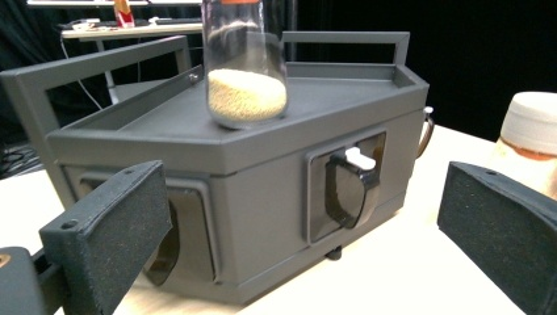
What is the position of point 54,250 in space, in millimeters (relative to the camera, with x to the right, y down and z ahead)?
(-46, 19, 58)

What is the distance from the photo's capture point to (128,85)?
173.8 cm

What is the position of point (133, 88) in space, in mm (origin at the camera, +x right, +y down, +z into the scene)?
(-899, -429, 1754)

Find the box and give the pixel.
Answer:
(263, 163)

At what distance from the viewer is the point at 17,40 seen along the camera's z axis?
1516 mm

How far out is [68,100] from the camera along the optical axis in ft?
5.71

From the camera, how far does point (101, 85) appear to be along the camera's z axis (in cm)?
177.8

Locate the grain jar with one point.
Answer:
(243,72)

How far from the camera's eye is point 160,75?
1877 mm

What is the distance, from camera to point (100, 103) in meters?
1.81

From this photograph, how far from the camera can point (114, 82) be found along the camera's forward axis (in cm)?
174.1

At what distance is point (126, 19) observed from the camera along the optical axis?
1477mm
